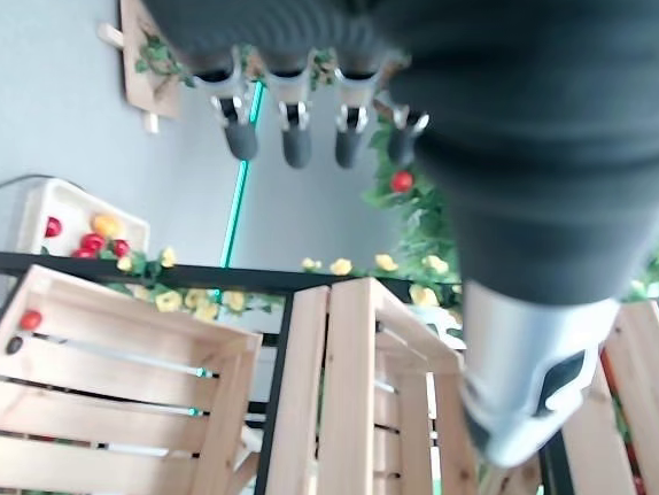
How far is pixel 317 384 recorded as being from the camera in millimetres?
447

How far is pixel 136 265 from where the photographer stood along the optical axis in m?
0.582

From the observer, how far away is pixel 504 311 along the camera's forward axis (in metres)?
0.084

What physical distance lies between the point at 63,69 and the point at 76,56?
0.292ft

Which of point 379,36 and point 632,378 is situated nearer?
point 379,36

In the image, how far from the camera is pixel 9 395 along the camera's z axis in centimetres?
58.8

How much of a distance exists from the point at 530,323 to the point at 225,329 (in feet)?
2.404

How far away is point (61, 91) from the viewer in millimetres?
1227

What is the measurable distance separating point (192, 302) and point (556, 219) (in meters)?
0.599

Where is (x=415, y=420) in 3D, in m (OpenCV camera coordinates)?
(0.173, 0.350, 0.693)

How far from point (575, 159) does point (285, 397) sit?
0.465m

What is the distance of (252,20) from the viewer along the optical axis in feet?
0.274

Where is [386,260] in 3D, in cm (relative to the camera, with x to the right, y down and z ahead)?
(9.7, 2.2, 60.4)

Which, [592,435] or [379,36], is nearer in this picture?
[379,36]

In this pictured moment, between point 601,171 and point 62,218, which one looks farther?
point 62,218

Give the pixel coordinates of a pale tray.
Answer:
(76, 227)

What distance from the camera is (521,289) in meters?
0.078

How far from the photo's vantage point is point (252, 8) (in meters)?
0.081
